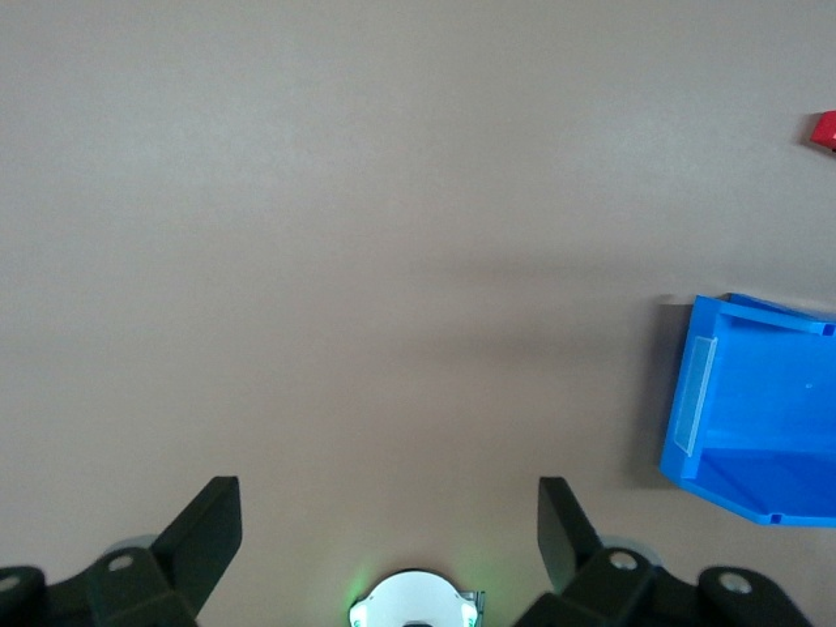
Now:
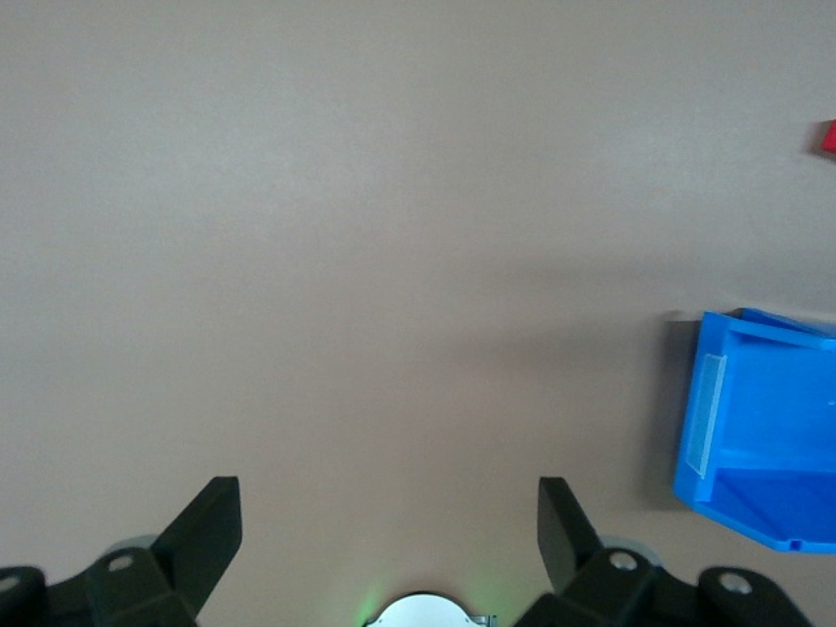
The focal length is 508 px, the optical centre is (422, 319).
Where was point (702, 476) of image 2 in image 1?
[689, 454]
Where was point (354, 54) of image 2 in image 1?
[359, 25]
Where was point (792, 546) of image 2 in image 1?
[772, 520]
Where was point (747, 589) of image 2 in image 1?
on the gripper
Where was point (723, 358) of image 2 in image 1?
[713, 340]
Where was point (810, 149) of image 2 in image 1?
[800, 140]
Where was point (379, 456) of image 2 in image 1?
[374, 434]
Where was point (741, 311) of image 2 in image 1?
[730, 296]
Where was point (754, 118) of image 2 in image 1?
[749, 107]
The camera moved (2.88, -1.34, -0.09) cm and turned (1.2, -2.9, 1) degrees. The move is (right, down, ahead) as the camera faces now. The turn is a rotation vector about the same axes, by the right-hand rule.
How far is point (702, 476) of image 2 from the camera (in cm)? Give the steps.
In image 1: (689, 454)
Lens distortion: small
Corrected for the turn = (689, 454) rotated by (-1.2, 2.9, -1) degrees = (727, 464)
Parallax in x = 727 - 702 = 25 px
Pixels from centre = 727 - 422 = 305 px
Depth = (focal length * move right - pixels from centre * move ahead) / parallax = (508 * 2.88 - 305 * (-0.09)) / 25 = (1463.04 - (-27.45)) / 25 = 1490.49 / 25 = 59.6 cm
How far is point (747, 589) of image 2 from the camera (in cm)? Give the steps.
In image 1: it moves with the camera, so can't triangulate
Estimated depth ~ 9.4 cm
